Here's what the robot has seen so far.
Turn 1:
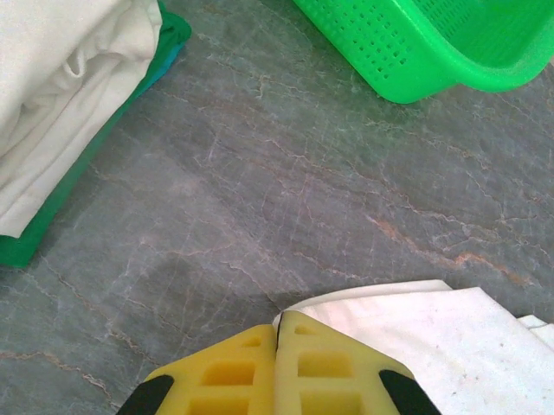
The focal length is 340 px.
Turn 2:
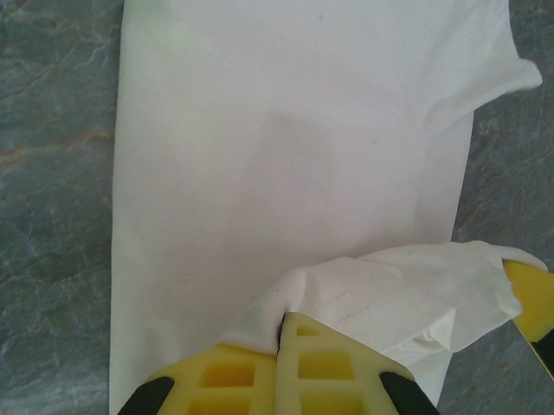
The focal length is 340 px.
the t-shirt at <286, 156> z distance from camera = 0.186 meters
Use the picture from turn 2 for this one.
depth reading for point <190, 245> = 0.167 meters
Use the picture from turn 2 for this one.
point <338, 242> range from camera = 0.206 meters
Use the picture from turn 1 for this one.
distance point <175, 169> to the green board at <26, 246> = 0.098 meters
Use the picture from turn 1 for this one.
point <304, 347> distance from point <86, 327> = 0.178 meters
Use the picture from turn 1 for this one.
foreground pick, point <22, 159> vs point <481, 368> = point <22, 159>
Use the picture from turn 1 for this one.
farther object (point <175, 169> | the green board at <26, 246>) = point <175, 169>
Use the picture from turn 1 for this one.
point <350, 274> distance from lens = 0.259 meters
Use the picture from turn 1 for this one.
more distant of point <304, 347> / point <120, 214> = point <120, 214>
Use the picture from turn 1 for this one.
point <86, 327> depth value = 0.201 meters
